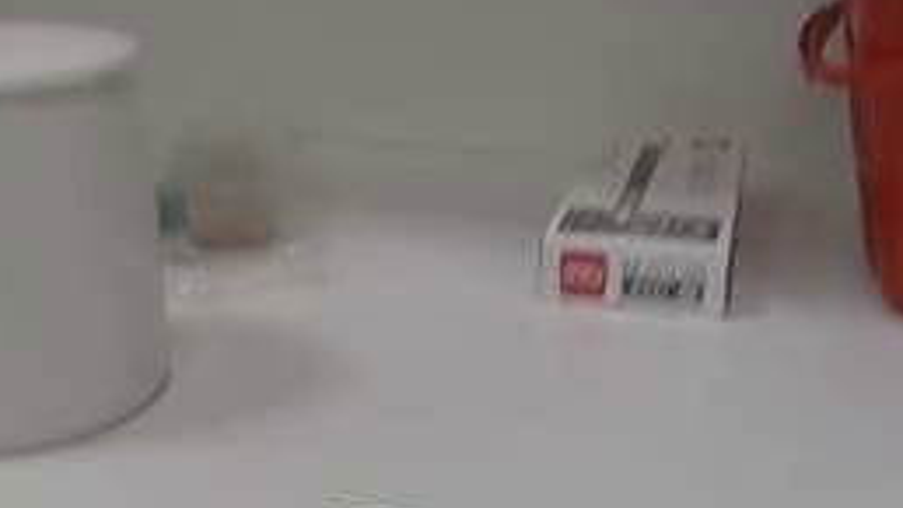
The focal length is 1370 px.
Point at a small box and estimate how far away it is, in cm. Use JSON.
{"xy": [638, 239], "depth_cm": 42.9}
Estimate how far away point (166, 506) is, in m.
0.32
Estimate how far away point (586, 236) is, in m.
0.43
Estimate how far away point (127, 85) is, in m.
0.35
